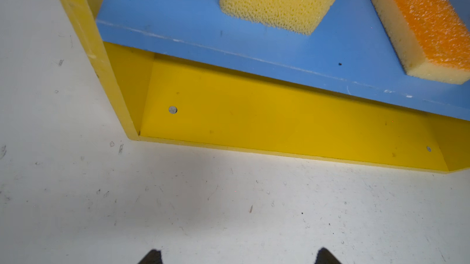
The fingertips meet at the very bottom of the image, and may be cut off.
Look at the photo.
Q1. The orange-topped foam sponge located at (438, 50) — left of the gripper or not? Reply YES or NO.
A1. NO

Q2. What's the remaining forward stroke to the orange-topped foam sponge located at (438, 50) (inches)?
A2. 3.8 inches

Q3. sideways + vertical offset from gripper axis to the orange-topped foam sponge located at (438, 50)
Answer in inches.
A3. right by 5.9 inches, then up by 3.2 inches

